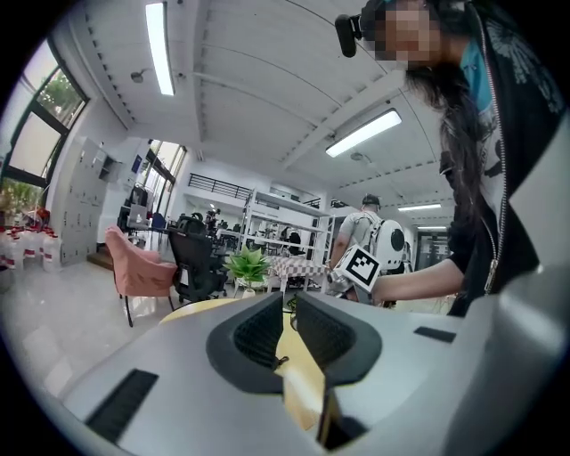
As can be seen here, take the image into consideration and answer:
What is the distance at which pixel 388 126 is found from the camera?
3.663 ft

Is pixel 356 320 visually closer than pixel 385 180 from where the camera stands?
Yes

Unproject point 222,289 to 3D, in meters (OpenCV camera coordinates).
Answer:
(-0.755, 0.715, 1.396)

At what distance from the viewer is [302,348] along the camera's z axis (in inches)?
14.25

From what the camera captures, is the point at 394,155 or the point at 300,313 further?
the point at 394,155

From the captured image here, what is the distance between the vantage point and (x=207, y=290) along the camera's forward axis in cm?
115.9

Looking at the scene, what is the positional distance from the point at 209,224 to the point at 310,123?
488.5 centimetres

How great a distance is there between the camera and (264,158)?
3035 millimetres

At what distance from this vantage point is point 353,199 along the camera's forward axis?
437.5cm

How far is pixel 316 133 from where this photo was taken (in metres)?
1.911

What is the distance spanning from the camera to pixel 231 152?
8.831 feet

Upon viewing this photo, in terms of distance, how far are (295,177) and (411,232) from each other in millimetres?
5515

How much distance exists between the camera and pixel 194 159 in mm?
6268

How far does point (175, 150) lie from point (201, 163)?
6.078ft

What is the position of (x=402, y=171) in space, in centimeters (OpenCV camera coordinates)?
(248.0, -121.6, 226.2)

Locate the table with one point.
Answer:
[201,308]

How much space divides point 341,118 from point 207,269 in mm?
2435

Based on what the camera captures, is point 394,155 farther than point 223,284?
Yes
